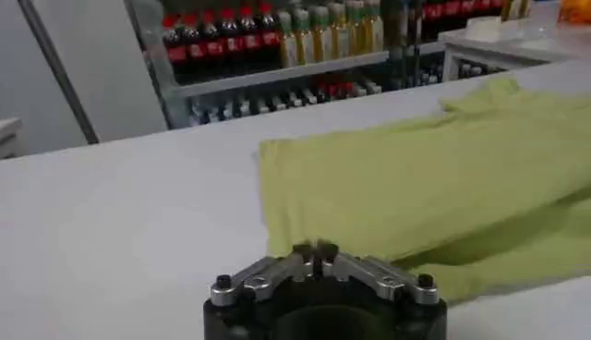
What's farther from the viewpoint: the spot at pixel <305, 182> or the spot at pixel <130, 309>?
Answer: The spot at pixel <305, 182>, I'd say.
Is the spot at pixel <538, 202> set back farther from the camera than the spot at pixel <186, 304>? Yes or no?
Answer: yes
In terms of distance from the camera, does the spot at pixel <232, 69> exceed the spot at pixel <567, 270>? Yes or no?
Answer: yes
